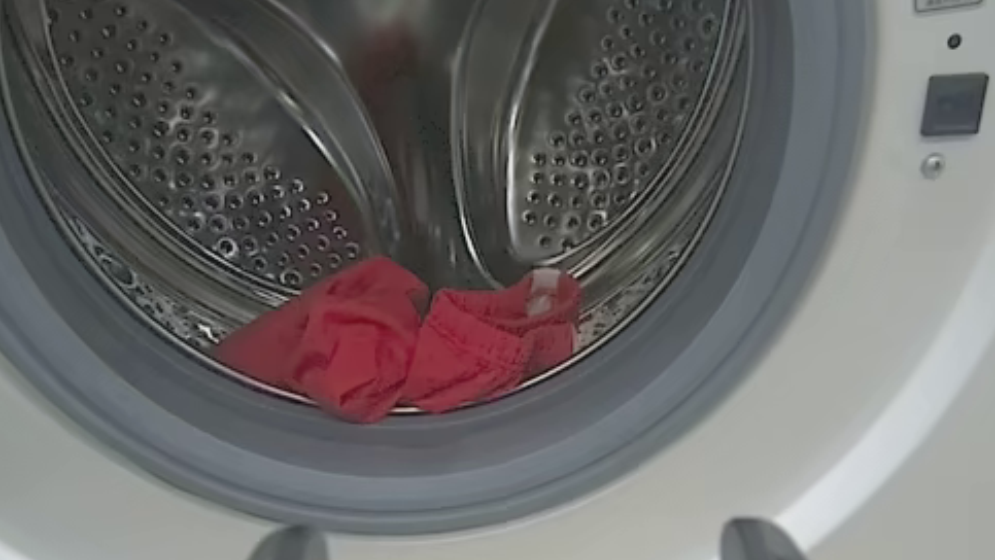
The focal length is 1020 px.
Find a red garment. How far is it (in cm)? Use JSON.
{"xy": [501, 334], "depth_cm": 45.9}
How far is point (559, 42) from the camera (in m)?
0.58
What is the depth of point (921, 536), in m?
0.42
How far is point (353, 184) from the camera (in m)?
0.68
